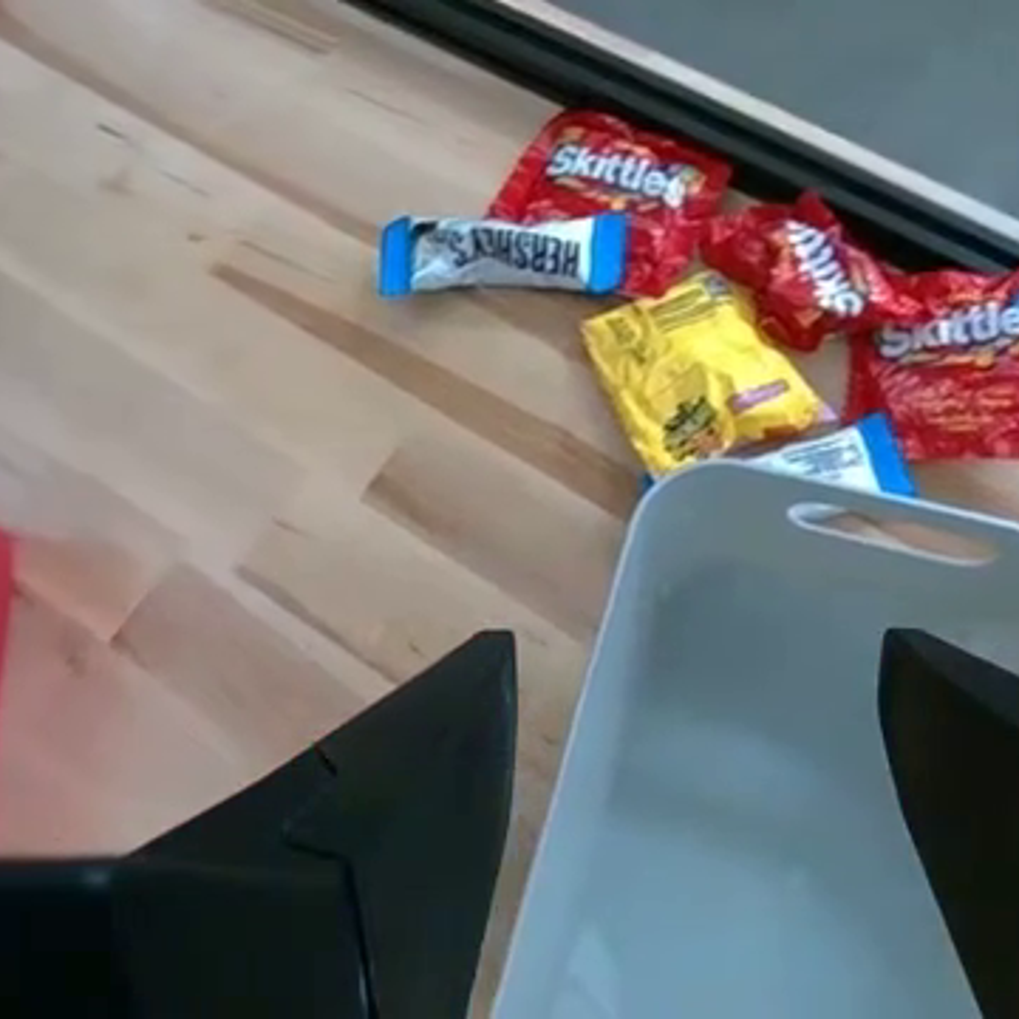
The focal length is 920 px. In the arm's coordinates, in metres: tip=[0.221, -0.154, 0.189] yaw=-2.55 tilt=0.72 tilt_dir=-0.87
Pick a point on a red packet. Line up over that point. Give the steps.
Red packet: pixel (598, 168)
Where the gripper would land: (713, 778)
Error right in the picture ≈ -0.039 m
Error up in the picture ≈ 0.230 m
Picture right, in the arm's axes = (cos(yaw), sin(yaw)) = (cos(-2.55), sin(-2.55)) = (-0.830, -0.558)
Picture up, in the arm's axes = (-sin(yaw), cos(yaw)) = (0.558, -0.830)
Move = error right × picture right + error up × picture up = -0.039 × (-0.830, -0.558) + 0.230 × (0.558, -0.830) = (0.161, -0.169) m
Goal = tip + move = (0.221, -0.154) + (0.161, -0.169) = (0.382, -0.323) m
Distance to move = √(0.161² + (-0.169)²) = 0.233 m
Already lined up (within 0.02 m)? 0.233 ≥ 0.02, so no
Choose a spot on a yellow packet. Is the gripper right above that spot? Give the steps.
Yellow packet: pixel (711, 394)
Where the gripper would land: (713, 778)
Error right in the picture ≈ 0.003 m
Error up in the picture ≈ 0.127 m
Picture right, in the arm's axes = (cos(yaw), sin(yaw)) = (cos(-2.55), sin(-2.55)) = (-0.830, -0.558)
Picture up, in the arm's axes = (-sin(yaw), cos(yaw)) = (0.558, -0.830)
Move = error right × picture right + error up × picture up = 0.003 × (-0.830, -0.558) + 0.127 × (0.558, -0.830) = (0.068, -0.107) m
Goal = tip + move = (0.221, -0.154) + (0.068, -0.107) = (0.289, -0.261) m
Distance to move = √(0.068² + (-0.107)²) = 0.127 m
Lined up (within 0.02 m)? 0.127 ≥ 0.02, so no
